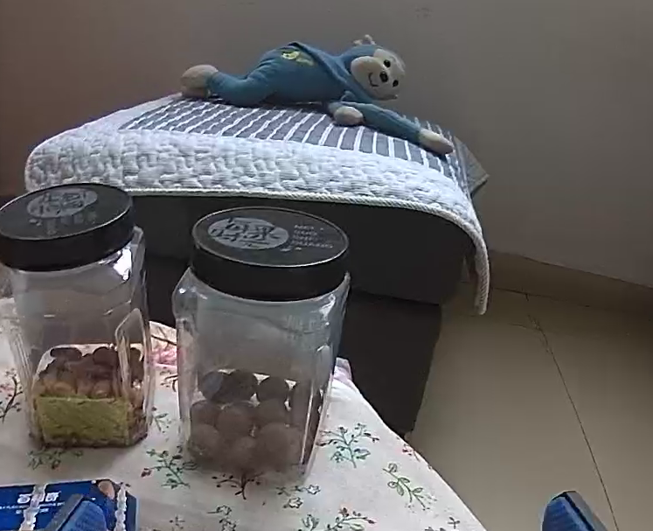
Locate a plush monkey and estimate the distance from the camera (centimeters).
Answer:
[311, 77], 85.1 centimeters

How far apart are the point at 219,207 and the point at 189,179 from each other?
50mm

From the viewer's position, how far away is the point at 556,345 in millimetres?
1063

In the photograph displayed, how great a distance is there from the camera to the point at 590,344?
1082mm

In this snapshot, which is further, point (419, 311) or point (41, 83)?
point (41, 83)

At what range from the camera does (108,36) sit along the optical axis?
1.092 meters

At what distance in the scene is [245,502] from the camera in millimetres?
319

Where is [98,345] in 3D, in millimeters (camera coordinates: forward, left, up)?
(313, 142, -46)

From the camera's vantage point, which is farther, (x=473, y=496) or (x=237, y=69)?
(x=237, y=69)

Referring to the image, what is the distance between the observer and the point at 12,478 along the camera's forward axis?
0.997 feet

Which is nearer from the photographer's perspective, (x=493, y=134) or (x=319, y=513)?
(x=319, y=513)

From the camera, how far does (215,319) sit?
0.955 ft

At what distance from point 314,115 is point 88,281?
1.990 ft

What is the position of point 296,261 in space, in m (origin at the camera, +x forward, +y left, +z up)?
(0.288, 0.016, 0.002)

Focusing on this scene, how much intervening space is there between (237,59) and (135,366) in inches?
36.40

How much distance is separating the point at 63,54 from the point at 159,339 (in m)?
0.999

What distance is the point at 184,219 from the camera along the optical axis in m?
0.598

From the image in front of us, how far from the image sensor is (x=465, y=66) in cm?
107.1
